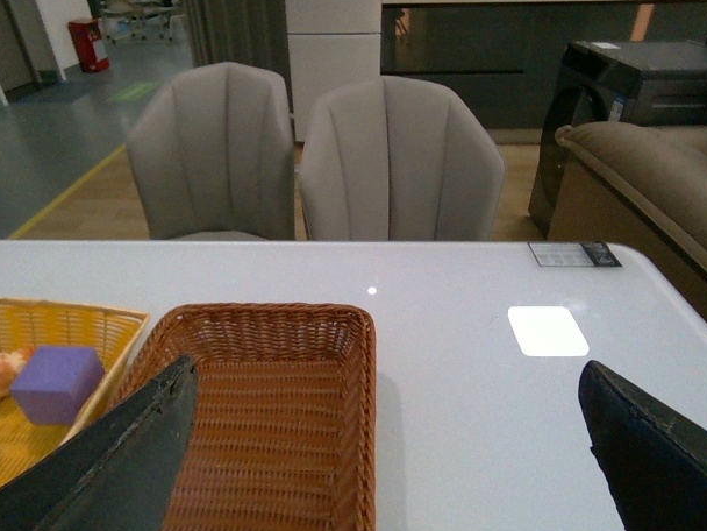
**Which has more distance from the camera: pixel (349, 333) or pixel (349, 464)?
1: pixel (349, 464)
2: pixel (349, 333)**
2: pixel (349, 333)

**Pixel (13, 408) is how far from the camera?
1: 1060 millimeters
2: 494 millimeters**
2: 494 millimeters

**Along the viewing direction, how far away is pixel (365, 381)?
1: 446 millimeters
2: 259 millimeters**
1: 446 millimeters

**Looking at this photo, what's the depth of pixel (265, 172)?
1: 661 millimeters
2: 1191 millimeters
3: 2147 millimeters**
2: 1191 millimeters

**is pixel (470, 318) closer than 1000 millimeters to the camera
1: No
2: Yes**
2: Yes

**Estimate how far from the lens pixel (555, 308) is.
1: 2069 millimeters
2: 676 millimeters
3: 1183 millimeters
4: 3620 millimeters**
2: 676 millimeters

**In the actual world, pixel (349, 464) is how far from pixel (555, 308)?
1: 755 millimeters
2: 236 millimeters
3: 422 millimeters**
3: 422 millimeters

